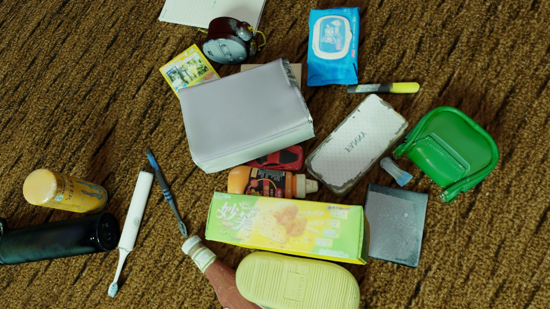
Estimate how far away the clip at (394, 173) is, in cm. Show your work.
Opposite edges: (383, 158), (408, 182)
Physical size across the view ~ 5.7 cm
Size in pixels = sqrt((408 - 383)**2 + (182 - 158)**2) = 35 px
Focal length ~ 390 px
Distance from the camera = focal length * physical size / size in pixels = 390 * 5.7 / 35 = 63.5 cm
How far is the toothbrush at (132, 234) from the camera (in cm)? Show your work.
Opposite edges: (147, 172), (111, 296)
Physical size across the view ~ 23.1 cm
Size in pixels = sqrt((147 - 111)**2 + (296 - 172)**2) = 129 px
Distance from the camera = focal length * physical size / size in pixels = 390 * 23.1 / 129 = 69.8 cm
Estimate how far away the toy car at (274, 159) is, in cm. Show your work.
Opposite edges: (246, 162), (303, 162)
Physical size across the view ~ 9.9 cm
Size in pixels = 303 - 246 = 57 px
Distance from the camera = focal length * physical size / size in pixels = 390 * 9.9 / 57 = 67.7 cm
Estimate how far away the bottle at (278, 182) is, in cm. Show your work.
Opposite edges: (227, 178), (318, 186)
Physical size across the view ~ 15.2 cm
Size in pixels = sqrt((318 - 227)**2 + (186 - 178)**2) = 91 px
Distance from the camera = focal length * physical size / size in pixels = 390 * 15.2 / 91 = 65.1 cm
